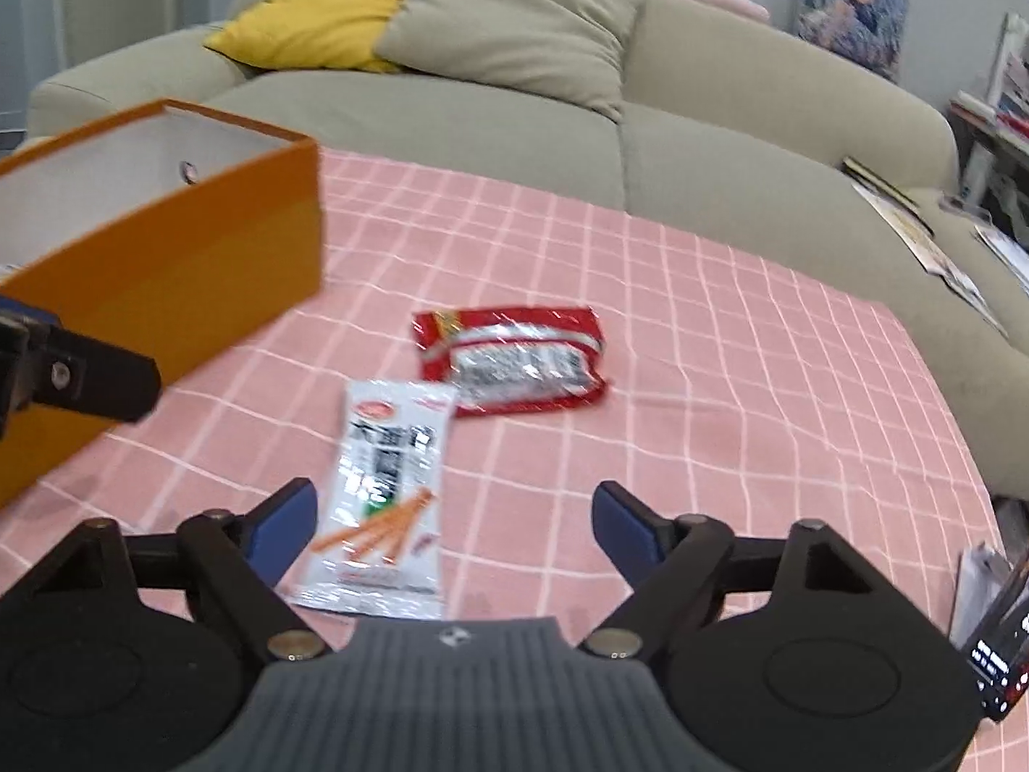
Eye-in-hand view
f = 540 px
[request] To slide the pink checked cloth at (767, 399) toward the centre of the photo, which side of it should you push on, right or left?
(1) right
(2) left
[reply] 1
[request] If the two vertical halves of the frame changed places, would the part of the orange box at (148, 262) be found to the left of the centre line?
(1) no
(2) yes
[reply] 1
